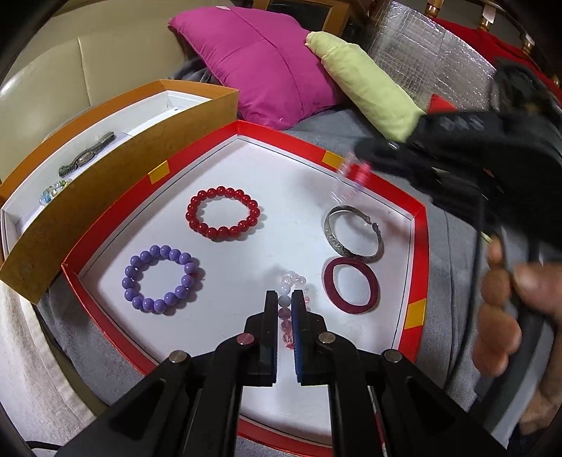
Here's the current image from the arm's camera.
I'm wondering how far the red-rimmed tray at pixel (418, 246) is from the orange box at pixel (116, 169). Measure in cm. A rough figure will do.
approx 31 cm
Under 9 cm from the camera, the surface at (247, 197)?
No.
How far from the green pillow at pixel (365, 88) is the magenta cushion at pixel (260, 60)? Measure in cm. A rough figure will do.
Close to 20 cm.
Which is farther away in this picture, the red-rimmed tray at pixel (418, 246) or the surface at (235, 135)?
The surface at (235, 135) lies farther out.
